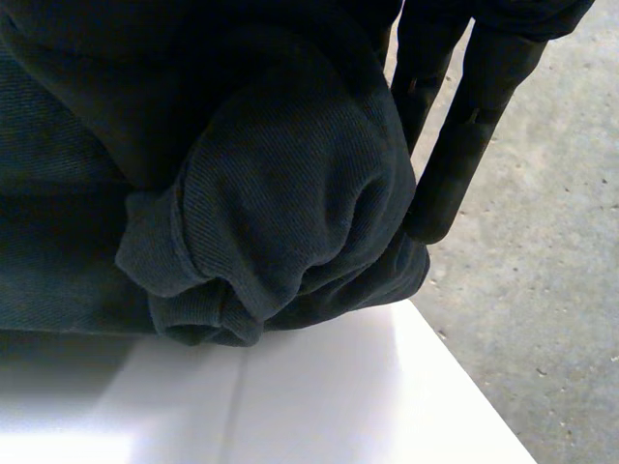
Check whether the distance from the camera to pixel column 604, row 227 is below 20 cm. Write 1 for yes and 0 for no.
0

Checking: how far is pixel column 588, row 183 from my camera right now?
~49.3 cm

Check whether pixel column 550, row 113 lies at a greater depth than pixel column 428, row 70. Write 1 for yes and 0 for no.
1

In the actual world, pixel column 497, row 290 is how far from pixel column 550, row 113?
~23.8 cm

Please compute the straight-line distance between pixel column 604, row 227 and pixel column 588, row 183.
~6.9 cm

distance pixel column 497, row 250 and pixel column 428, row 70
~44.1 cm

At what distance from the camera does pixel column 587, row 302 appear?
~53.2 cm

